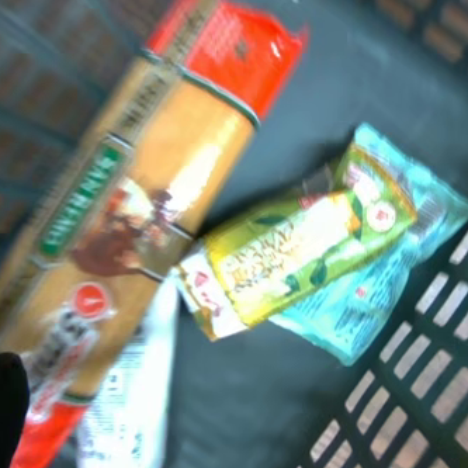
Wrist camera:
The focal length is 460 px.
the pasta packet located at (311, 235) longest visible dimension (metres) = 0.142
